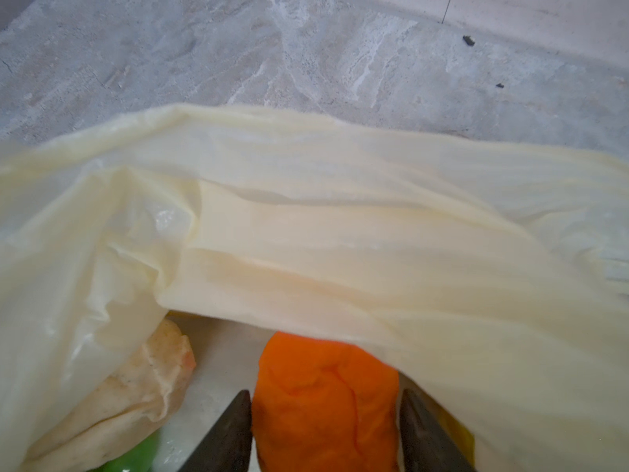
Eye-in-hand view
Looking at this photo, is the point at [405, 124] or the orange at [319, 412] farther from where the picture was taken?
The point at [405, 124]
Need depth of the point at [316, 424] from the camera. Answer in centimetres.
8.1 centimetres
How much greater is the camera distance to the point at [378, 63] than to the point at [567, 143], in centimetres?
4.2 centimetres
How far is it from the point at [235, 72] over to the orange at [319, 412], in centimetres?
24.2 centimetres
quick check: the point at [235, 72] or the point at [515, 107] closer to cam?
The point at [515, 107]
